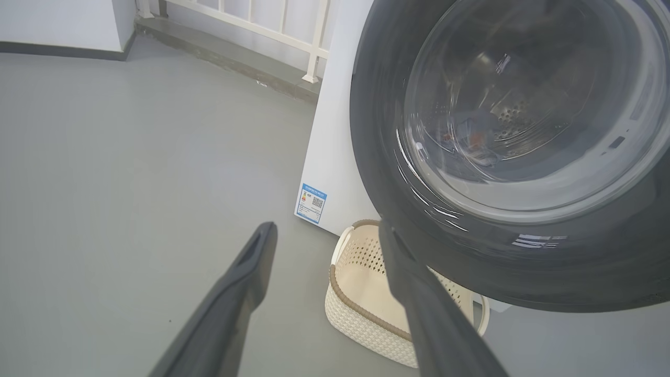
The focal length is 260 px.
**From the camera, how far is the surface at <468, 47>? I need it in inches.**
14.4 in

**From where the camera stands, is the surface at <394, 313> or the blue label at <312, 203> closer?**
the surface at <394, 313>

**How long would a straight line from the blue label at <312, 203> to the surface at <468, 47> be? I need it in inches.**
16.5 in

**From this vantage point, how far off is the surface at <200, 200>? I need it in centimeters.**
57.1 cm

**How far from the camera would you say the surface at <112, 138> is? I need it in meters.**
0.614 m

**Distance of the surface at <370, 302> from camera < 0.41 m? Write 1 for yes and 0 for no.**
0

